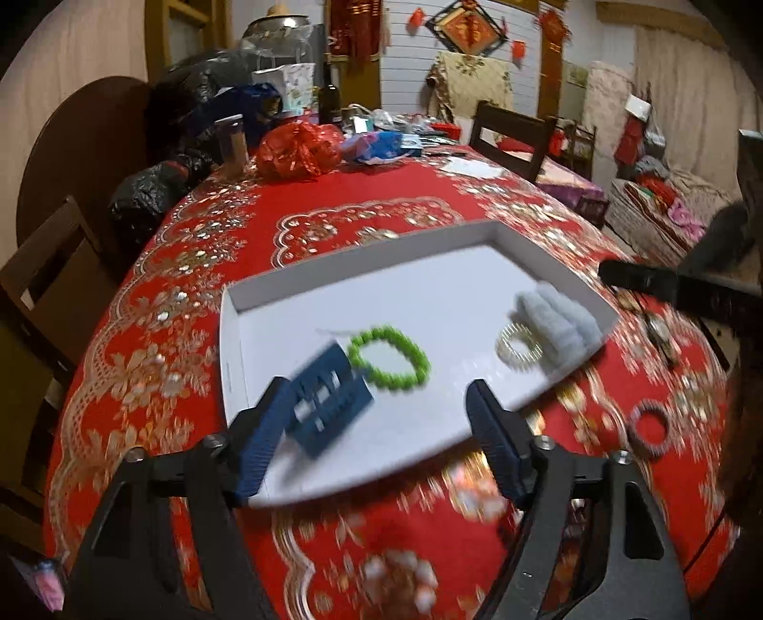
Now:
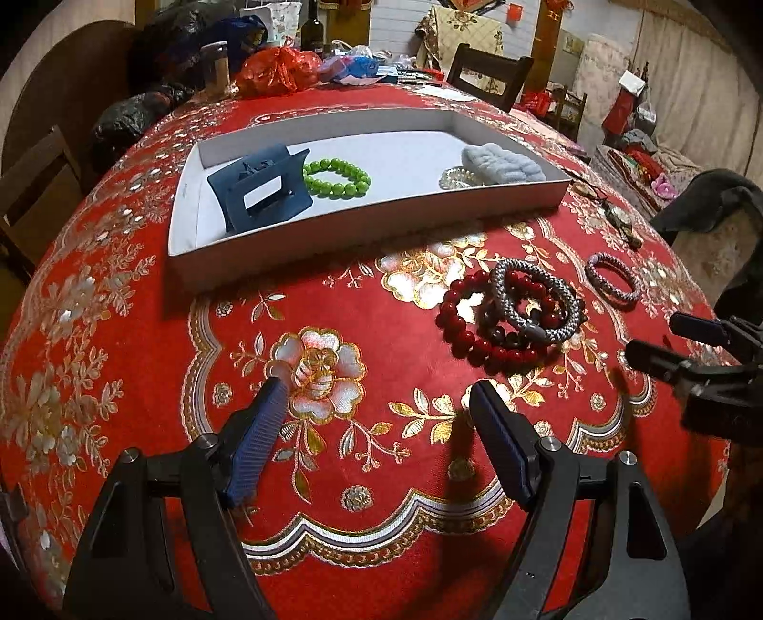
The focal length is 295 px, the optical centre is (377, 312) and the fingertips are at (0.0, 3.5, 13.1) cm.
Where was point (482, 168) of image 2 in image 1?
[540, 328]
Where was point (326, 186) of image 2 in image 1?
[384, 378]
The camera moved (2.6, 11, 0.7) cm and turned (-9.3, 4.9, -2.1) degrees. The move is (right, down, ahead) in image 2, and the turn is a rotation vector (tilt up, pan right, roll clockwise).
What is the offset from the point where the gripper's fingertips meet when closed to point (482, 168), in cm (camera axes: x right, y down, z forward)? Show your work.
Same point in image 1: (540, 328)
Lens distortion: too large to triangulate
Estimated depth ≈ 23.1 cm
Right of the camera ≈ 9.6 cm
Down from the camera ≈ -13.0 cm
Offset = (right, down, depth) − fingertips = (9.6, -13.0, 23.1) − (0.0, 3.5, 13.1) = (9.6, -16.5, 10.0) cm
Would the fingertips close on that exact spot? no
